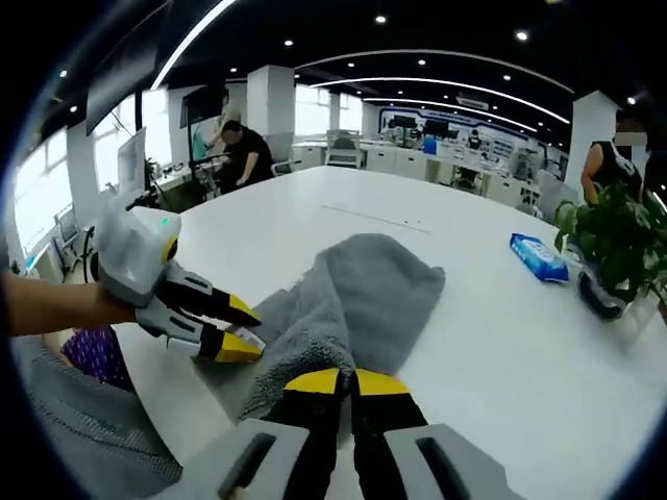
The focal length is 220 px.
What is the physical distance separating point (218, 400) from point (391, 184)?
89.3 cm

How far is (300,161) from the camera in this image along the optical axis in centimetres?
302.7

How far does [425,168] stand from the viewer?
7.535 ft

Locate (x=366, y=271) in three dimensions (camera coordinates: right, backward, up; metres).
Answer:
(0.032, -0.310, -0.006)

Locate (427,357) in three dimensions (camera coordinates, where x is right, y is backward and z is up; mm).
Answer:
(92, -214, -99)

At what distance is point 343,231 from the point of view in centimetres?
46.2

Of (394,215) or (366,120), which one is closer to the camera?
(394,215)

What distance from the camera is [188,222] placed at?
528 millimetres

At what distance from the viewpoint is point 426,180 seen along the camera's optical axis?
2.493m

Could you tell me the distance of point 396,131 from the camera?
4756mm

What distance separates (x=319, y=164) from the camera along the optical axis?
290.2 centimetres

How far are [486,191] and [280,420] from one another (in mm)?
2855

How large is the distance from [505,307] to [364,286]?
23.0cm

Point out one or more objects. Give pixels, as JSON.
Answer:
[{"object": "potted plant", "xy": [615, 234]}, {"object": "blue packet", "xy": [540, 255]}]

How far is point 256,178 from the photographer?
1.795m

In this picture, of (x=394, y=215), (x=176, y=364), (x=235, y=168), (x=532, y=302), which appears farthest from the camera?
(x=235, y=168)

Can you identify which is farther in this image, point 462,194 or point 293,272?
point 462,194

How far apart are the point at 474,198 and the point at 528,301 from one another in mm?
678
